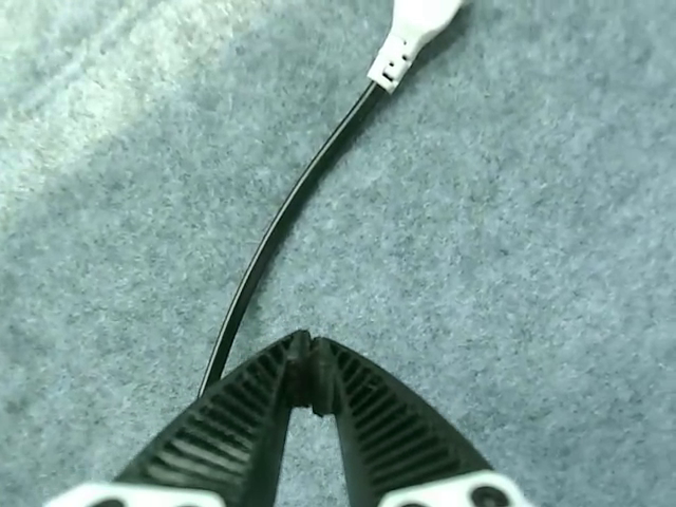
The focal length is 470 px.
### The spot at 73,449 vs the spot at 355,440: is the first one nearer the camera?
No

### Less than 20 cm between the lens and the spot at 396,414?
Yes

### The spot at 285,331 is how far from the camera? Report lengths in cm. Leave out the unit.
17

### Find the real distance, not the image one, between the spot at 396,414 and the spot at 521,139. Report lengths in cm. Leave out the unit.
11

### I want to know how far the spot at 266,195 is from the camera. Report lengths in cm. Leave out the unit.
16

### Camera-to-spot at 521,139 range? Report lengths in cm. Leave out the unit.
16

### The spot at 401,113 is less than 11 cm from camera, true?
No

